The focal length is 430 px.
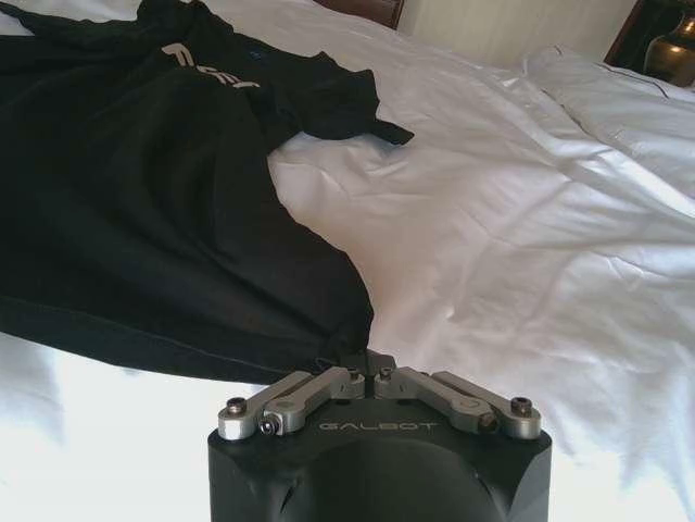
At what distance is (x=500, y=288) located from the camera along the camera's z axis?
331mm

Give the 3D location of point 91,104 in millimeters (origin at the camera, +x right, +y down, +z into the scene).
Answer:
(-228, -145, 383)

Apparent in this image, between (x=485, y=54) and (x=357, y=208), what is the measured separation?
3.460 metres

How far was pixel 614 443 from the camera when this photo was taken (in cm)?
24.8

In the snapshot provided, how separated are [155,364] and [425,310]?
0.560ft

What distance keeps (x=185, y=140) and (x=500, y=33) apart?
3506 millimetres

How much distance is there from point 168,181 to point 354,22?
124.6 cm

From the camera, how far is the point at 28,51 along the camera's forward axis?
0.412m

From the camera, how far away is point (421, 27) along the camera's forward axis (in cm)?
323.7

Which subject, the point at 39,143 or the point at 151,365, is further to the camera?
the point at 39,143

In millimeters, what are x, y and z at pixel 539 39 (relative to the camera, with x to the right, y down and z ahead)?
(1463, -1676, 3149)

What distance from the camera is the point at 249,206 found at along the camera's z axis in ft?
1.011

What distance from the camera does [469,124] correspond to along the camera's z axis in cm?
68.8

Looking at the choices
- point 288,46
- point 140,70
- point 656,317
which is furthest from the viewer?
point 288,46

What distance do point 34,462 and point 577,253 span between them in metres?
0.419

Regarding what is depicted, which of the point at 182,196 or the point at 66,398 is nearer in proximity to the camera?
the point at 66,398

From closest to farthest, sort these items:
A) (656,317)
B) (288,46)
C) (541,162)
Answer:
(656,317) < (541,162) < (288,46)

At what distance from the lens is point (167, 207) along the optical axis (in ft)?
0.985

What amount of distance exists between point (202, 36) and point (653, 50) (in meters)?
2.321

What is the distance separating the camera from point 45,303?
8.73 inches

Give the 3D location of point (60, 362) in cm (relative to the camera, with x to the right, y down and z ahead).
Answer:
(-14.8, 5.1, 22.0)

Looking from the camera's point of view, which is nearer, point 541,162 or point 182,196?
point 182,196

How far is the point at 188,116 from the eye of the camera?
39.2cm
